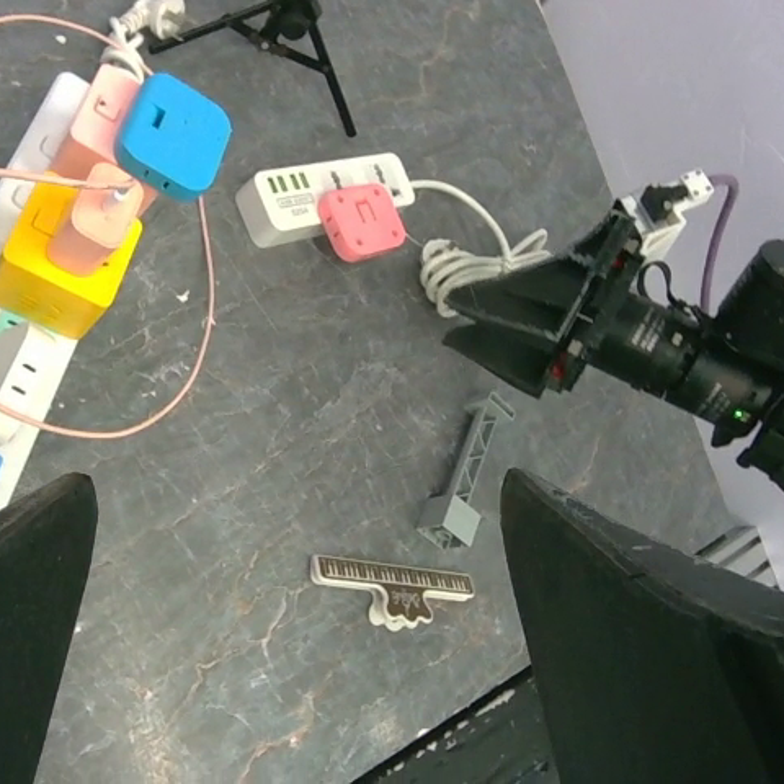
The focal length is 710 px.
Prompt: After a horizontal mirror of the image, is the pink cube @ (356, 211) found to the left or right of the yellow cube @ (64, 301)?
Response: left

Prompt: A tool is carried from the pink cube @ (356, 211) straight over to the yellow cube @ (64, 301). Does it head right or left in the picture?
Response: left

Prompt: With one ping from a sonar on the camera, would it pick up the echo off the yellow cube @ (64, 301) before the one off the pink cube @ (356, 211)?
Response: yes

Prompt: Would the yellow cube @ (64, 301) take up more of the picture if it were relocated to the pink cube @ (356, 211)'s position?
Response: no

